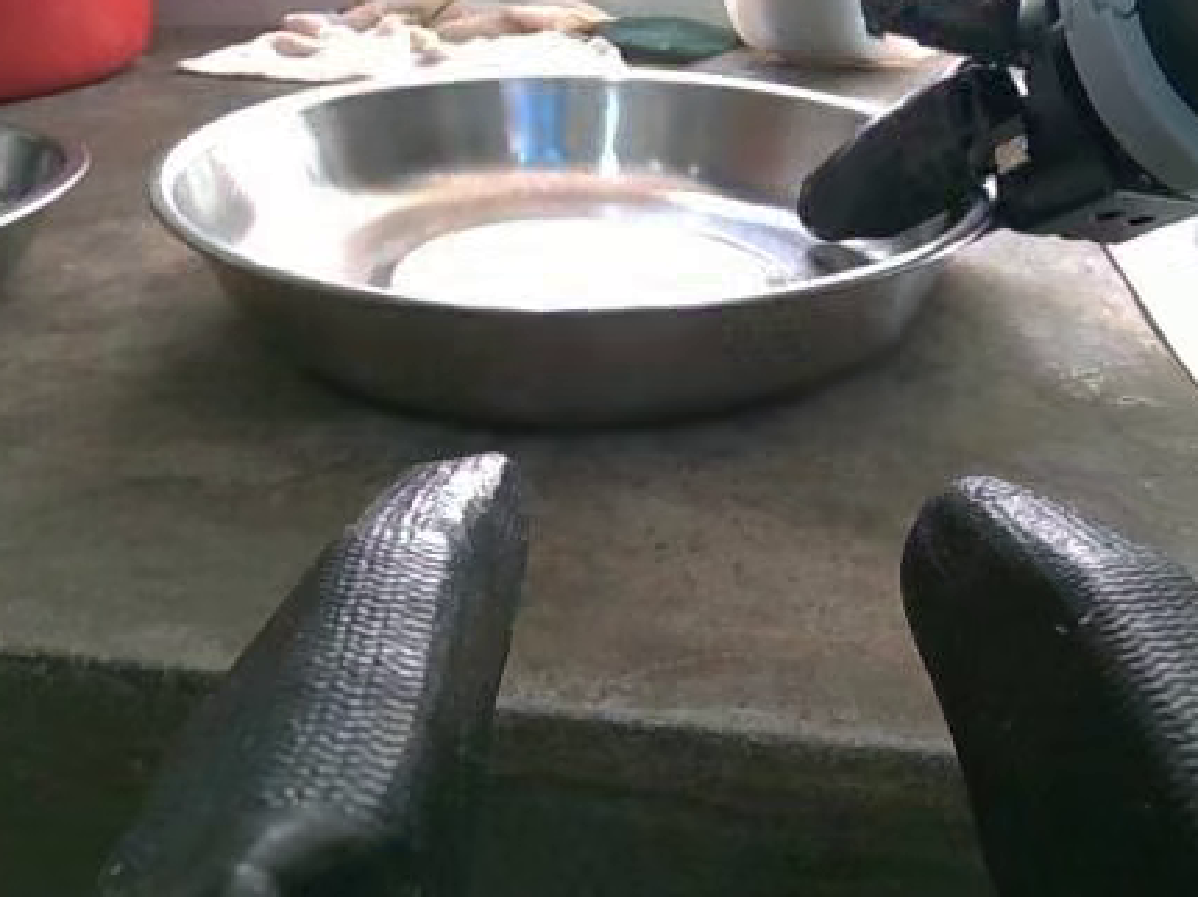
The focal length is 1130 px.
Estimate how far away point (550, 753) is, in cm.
15.0
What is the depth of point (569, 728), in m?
0.148
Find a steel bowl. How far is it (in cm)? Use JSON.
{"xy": [530, 252], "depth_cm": 30.2}
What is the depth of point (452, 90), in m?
0.321
